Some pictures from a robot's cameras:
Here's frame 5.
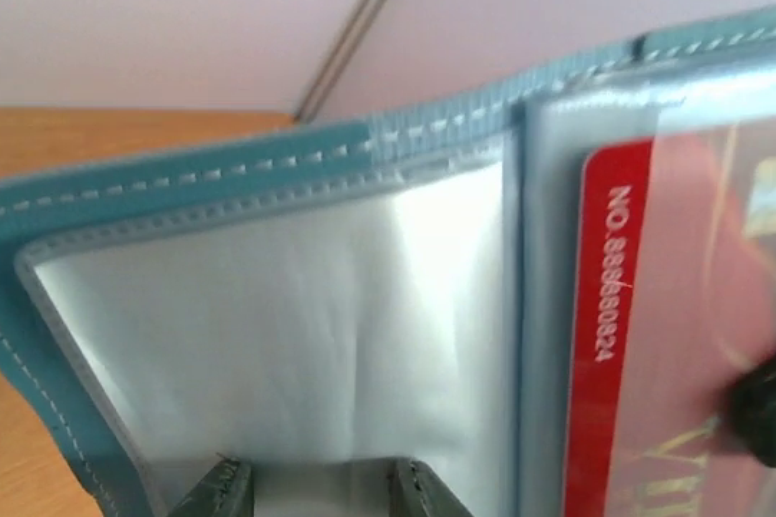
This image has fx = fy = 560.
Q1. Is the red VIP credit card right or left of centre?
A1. right

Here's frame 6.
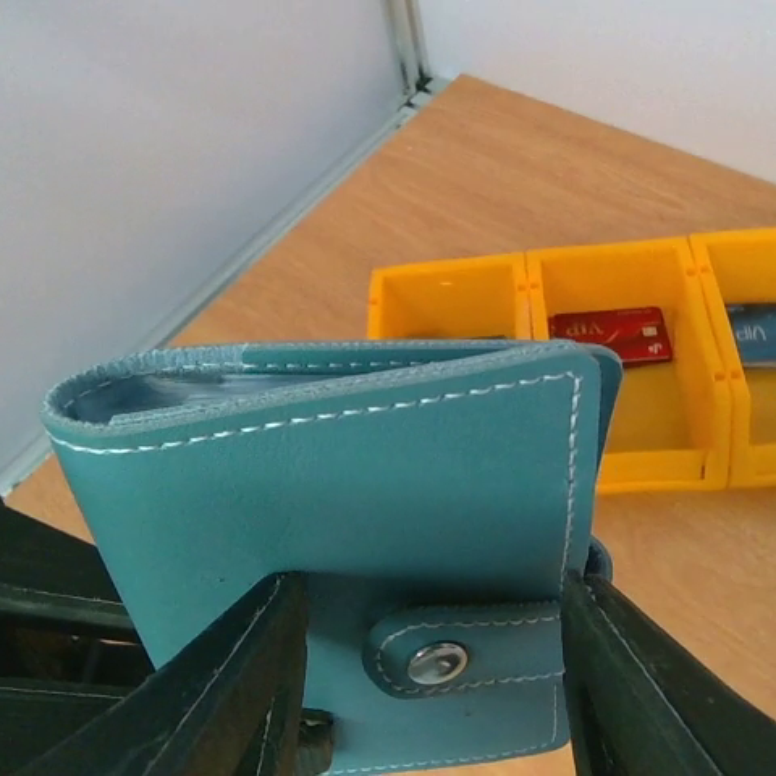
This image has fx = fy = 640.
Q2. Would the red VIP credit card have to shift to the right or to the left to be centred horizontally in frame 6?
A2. left

